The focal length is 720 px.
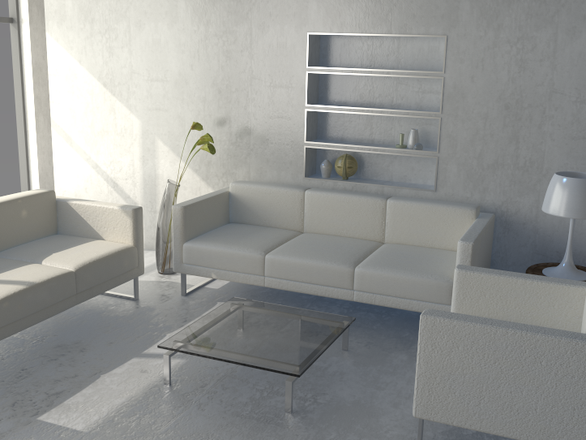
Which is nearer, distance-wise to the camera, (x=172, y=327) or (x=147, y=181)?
(x=172, y=327)

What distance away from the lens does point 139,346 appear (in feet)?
12.6

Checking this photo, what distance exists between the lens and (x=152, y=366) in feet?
11.9

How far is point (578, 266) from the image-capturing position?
427cm

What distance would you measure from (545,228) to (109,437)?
2.89 m

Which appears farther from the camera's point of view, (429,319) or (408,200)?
(408,200)

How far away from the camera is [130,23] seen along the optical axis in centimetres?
533

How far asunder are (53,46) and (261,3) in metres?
1.83

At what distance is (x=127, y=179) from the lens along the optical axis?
5.63 m

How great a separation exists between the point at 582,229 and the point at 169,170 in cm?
295

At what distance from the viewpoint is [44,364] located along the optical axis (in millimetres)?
3607

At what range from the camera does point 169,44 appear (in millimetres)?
5240

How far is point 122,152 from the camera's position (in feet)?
18.4

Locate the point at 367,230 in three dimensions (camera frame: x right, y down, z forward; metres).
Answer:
(0.49, 0.07, 4.67)

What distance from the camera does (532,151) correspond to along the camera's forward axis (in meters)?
4.39

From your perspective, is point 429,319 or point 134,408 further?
point 134,408

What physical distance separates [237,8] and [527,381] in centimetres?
335

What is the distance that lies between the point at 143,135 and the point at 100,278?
167 cm

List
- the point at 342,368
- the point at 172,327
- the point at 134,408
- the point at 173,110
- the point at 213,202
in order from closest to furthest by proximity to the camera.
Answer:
the point at 134,408, the point at 342,368, the point at 172,327, the point at 213,202, the point at 173,110

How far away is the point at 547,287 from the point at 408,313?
52.7 inches

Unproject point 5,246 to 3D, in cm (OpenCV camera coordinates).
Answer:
(-169, 16, 426)

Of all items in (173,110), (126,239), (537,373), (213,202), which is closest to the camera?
(537,373)

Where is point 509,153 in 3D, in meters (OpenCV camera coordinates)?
(1.34, -0.41, 4.44)
